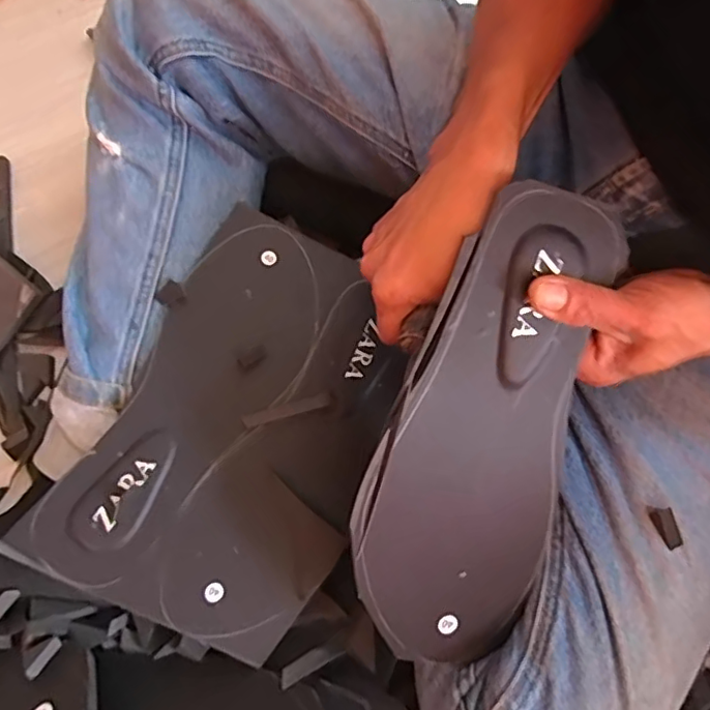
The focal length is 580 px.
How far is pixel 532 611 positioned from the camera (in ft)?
1.038

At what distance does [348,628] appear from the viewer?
1.261 feet

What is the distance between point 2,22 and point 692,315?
69.7cm

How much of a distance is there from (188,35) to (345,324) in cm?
21.7

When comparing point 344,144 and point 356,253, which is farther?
point 356,253

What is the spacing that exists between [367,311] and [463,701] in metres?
0.240

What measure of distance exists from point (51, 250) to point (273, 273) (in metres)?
0.231

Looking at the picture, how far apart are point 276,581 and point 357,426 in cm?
10.7

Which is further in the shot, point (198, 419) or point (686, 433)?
point (198, 419)

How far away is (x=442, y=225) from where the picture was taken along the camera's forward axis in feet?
0.972

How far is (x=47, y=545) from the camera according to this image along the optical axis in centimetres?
37.3

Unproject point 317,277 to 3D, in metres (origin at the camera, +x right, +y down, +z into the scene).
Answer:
(-0.027, -0.057, 0.424)

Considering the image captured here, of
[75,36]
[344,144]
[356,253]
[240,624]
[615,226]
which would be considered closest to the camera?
[615,226]

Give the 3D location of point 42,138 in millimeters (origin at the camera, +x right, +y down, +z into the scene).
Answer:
(-293, -206, 557)

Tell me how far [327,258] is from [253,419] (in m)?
0.127

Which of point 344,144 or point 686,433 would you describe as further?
point 344,144

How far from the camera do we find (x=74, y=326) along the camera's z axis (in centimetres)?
42.4

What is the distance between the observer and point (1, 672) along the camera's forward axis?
37.7 cm

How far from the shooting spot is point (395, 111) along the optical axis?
1.277ft

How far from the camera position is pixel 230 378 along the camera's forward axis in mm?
405

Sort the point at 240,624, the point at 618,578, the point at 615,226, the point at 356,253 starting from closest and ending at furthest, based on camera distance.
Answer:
1. the point at 615,226
2. the point at 618,578
3. the point at 240,624
4. the point at 356,253

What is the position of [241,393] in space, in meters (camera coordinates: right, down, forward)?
(-0.075, 0.025, 0.404)

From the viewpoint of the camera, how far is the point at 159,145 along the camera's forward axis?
40.2 cm
